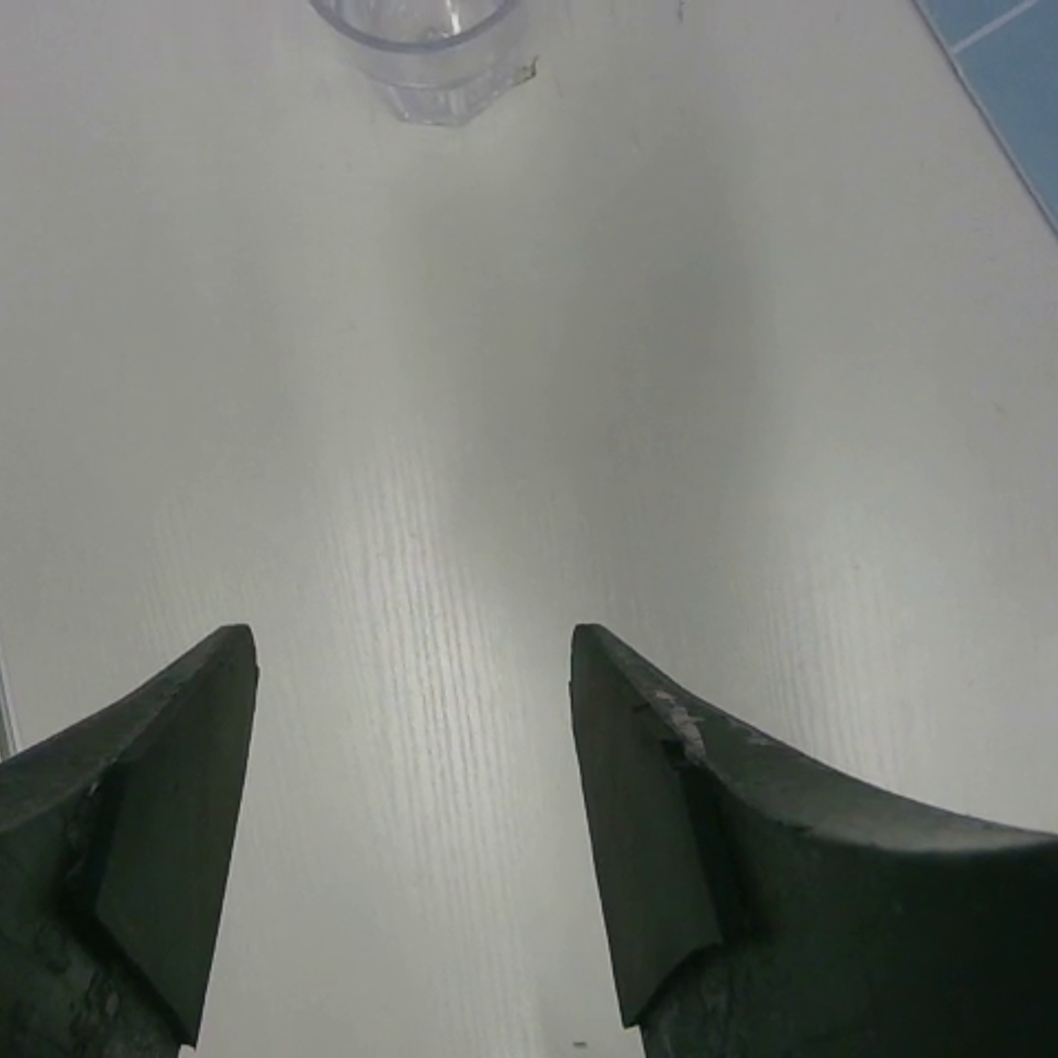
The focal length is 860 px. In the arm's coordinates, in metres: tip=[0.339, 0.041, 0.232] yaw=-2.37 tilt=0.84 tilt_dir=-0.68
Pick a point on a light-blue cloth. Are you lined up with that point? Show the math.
Light-blue cloth: at (1032, 60)
Going straight down, the gripper lands at: (480, 546)
Error right in the image ~ 0.211 m
Error up in the image ~ 0.184 m
Image right, in the arm's axes = (cos(yaw), sin(yaw)) = (cos(-2.37), sin(-2.37)) = (-0.717, -0.697)
Image up, in the arm's axes = (-sin(yaw), cos(yaw)) = (0.697, -0.717)
Move = error right * image right + error up * image up = 0.211 * (-0.717, -0.697) + 0.184 * (0.697, -0.717) = (-0.023, -0.279) m
New position = tip + move = (0.339, 0.041) + (-0.023, -0.279) = (0.316, -0.238) m
Distance to move = sqrt((-0.023)**2 + (-0.279)**2) = 0.280 m
Lined up (within 0.02 m)? 0.280 >= 0.02, so no
